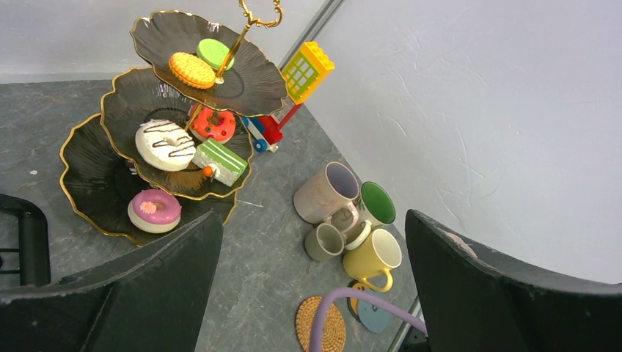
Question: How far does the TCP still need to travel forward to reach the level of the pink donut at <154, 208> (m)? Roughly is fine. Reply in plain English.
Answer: Moving straight along its axis, the tool tip reaches the level of the pink donut at <154, 208> after 0.16 m.

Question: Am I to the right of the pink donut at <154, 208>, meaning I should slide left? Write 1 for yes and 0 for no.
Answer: 1

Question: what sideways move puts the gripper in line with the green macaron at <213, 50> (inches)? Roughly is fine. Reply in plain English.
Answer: Lining my fingers up with the green macaron at <213, 50> takes a sideways move of 5 in to the left.

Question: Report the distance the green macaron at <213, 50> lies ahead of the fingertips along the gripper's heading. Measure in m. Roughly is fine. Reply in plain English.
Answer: In the pointing direction, the distance still to close between the jaws and the green macaron at <213, 50> is 0.28 m.

